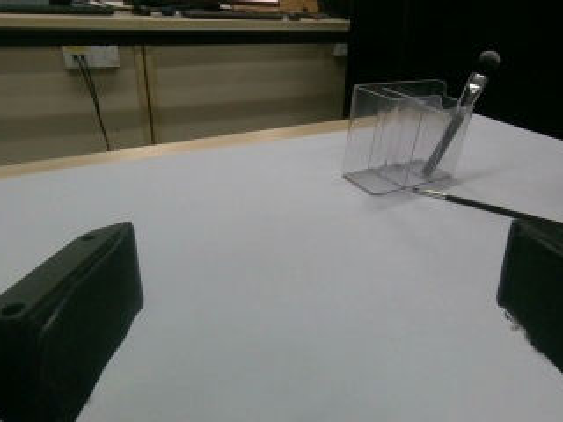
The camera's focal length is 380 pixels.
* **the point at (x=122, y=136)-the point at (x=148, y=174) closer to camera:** point at (x=148, y=174)
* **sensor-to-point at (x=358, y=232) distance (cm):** 33.1
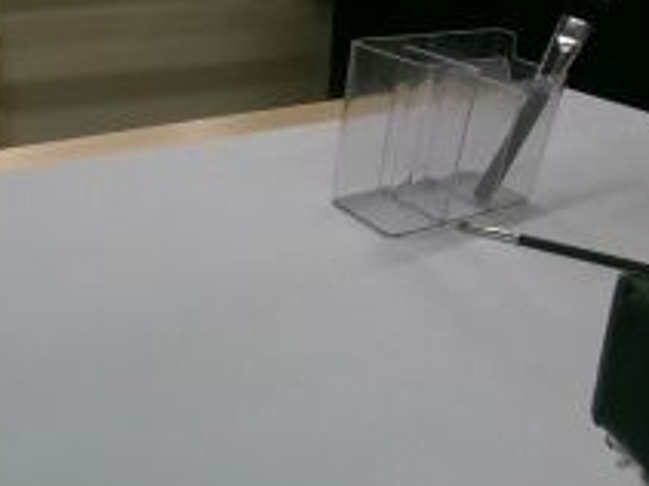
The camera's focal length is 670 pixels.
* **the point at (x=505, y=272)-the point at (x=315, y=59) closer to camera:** point at (x=505, y=272)
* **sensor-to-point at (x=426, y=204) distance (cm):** 39.8
